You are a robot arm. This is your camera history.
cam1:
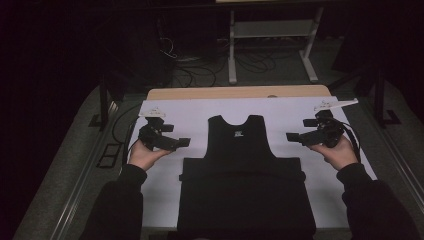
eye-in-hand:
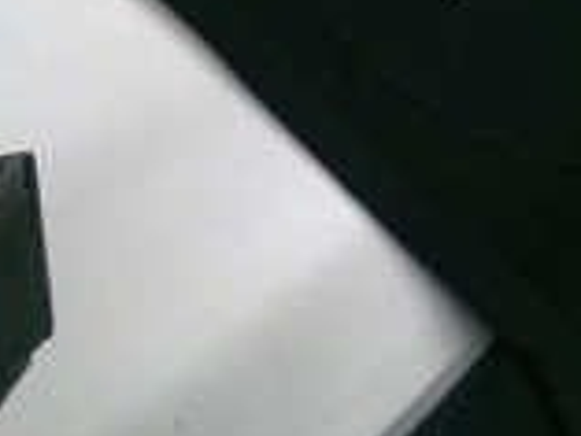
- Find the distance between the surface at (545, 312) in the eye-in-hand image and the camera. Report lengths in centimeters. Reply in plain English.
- 22.3 cm.
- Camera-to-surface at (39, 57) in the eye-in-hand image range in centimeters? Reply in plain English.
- Roughly 24.1 cm.
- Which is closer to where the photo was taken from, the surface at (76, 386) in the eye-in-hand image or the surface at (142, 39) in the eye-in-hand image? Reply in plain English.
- Going with the surface at (76, 386) in the eye-in-hand image.
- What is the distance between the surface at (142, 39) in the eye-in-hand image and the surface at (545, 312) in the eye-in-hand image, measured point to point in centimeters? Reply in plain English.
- 14.6 cm
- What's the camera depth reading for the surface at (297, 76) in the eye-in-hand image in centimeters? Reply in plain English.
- I'd say 24.9 cm.
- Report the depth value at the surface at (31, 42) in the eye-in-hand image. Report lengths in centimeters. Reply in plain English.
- Maybe 24.3 cm.
